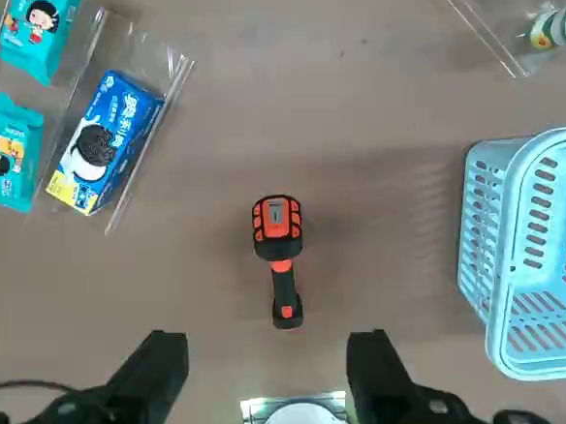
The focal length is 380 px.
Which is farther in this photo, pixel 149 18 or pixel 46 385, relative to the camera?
pixel 46 385

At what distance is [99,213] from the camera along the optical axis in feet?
1.912

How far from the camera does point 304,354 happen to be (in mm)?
672

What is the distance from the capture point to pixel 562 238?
1.959ft

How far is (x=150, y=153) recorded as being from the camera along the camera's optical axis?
0.556 m

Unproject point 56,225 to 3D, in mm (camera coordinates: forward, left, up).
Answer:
(588, 351, -21)

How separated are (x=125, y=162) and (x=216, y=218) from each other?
15.5 cm

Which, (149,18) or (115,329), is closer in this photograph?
(149,18)

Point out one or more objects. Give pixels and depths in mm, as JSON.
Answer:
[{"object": "barcode scanner", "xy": [277, 245], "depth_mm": 504}, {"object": "blue packet", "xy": [102, 143], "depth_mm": 467}]

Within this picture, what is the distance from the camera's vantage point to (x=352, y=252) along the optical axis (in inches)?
24.00

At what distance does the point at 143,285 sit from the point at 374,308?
0.392 metres

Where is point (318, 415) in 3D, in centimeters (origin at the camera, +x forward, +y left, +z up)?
(68.1, -6.5, -37.8)

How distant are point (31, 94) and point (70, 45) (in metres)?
0.095

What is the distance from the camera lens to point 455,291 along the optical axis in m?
0.636

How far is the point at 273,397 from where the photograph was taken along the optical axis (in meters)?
0.701

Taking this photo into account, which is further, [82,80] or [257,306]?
[257,306]

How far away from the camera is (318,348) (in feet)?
2.192

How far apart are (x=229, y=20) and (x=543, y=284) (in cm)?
64.5
